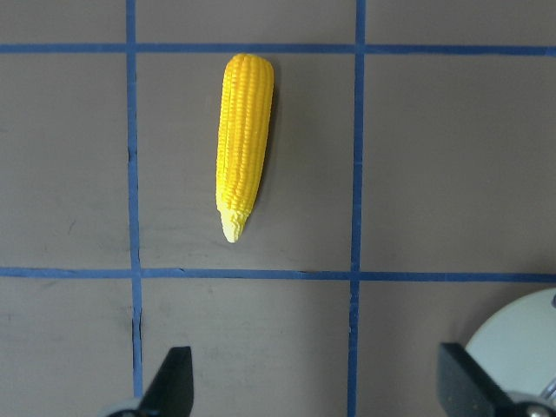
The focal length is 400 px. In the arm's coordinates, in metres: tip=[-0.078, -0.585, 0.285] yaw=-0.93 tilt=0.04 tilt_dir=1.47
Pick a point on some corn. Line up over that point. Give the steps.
Corn: pixel (248, 84)
Spot straight below the gripper: (298, 241)
Offset right in the image ≈ -0.049 m
Offset up in the image ≈ 0.159 m
Image right, in the arm's axes = (cos(yaw), sin(yaw)) = (cos(-0.93), sin(-0.93)) = (0.598, -0.802)
Image up, in the arm's axes = (-sin(yaw), cos(yaw)) = (0.802, 0.598)
Move = offset right × image right + offset up × image up = -0.049 × (0.598, -0.802) + 0.159 × (0.802, 0.598) = (0.098, 0.134) m
New position = tip + move = (-0.078, -0.585) + (0.098, 0.134) = (0.020, -0.451) m
Distance to move = √(0.098² + 0.134²) = 0.166 m
Lined up before moving (within 0.02 m)? 0.166 ≥ 0.02, so no
